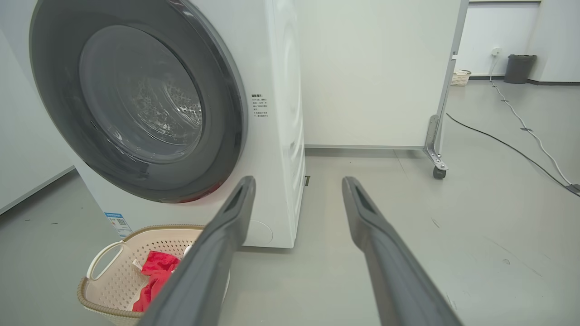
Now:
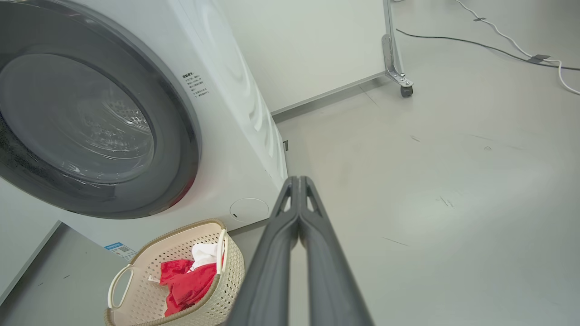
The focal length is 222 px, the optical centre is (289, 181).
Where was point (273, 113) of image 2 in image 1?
[306, 145]
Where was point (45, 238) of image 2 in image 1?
[50, 179]
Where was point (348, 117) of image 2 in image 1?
[376, 176]
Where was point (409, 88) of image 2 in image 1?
[443, 171]
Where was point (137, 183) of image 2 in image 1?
[165, 169]
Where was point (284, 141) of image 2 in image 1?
[307, 176]
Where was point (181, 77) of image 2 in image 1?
[250, 95]
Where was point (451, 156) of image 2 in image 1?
[468, 254]
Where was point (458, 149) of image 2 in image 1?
[476, 249]
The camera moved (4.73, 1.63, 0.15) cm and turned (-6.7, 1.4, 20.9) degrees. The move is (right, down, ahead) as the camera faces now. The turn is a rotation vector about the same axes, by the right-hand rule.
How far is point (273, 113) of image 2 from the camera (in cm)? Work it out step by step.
In image 1: (306, 145)
Lens distortion: small
With the camera's turn undone = (306, 145) rotated by (6.7, -1.4, -20.9) degrees = (282, 115)
Parallax in x = 282 - 273 = 9 px, too small to triangulate
Depth ≈ 112.3 cm
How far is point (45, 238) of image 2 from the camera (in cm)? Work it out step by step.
In image 1: (50, 179)
Lens distortion: too large to triangulate
Depth ≈ 102.8 cm
